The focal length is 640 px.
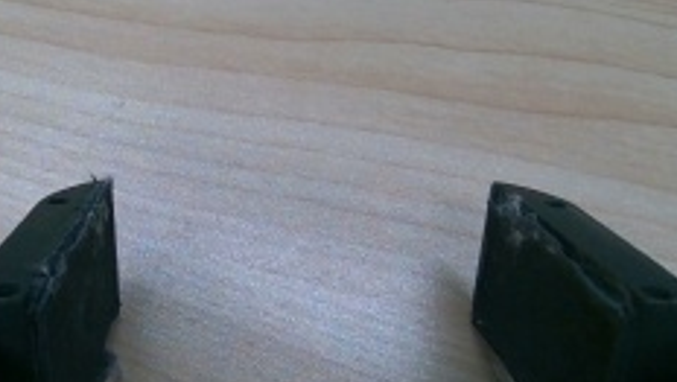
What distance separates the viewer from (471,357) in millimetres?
106

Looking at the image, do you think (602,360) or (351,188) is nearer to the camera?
(602,360)

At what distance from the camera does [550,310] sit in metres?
0.079

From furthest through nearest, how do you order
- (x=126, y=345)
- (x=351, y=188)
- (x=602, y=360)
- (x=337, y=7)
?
(x=337, y=7), (x=351, y=188), (x=126, y=345), (x=602, y=360)

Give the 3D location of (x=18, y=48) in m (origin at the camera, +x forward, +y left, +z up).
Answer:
(0.126, 0.067, 0.030)

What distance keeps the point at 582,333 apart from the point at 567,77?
0.079m

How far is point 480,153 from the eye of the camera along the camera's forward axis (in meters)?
0.127

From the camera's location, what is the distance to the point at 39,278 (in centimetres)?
6.3

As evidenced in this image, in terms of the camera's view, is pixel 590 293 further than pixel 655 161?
No

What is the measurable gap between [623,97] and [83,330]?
0.376 ft

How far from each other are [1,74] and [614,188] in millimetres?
122

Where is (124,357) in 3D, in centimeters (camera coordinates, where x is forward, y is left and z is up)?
(9.8, 3.4, -2.7)

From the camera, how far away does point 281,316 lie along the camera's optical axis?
0.343 ft

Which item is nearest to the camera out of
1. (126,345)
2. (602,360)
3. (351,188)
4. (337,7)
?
(602,360)

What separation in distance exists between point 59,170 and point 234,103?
0.036m

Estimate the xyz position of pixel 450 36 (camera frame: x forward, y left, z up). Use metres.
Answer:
(0.141, -0.023, 0.033)

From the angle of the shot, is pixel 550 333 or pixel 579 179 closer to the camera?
pixel 550 333

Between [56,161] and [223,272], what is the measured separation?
0.128ft

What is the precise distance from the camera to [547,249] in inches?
3.14

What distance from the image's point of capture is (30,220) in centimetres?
7.5

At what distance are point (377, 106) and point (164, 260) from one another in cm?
5.2

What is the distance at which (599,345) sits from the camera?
71 mm

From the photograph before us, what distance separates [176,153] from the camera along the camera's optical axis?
4.63 inches
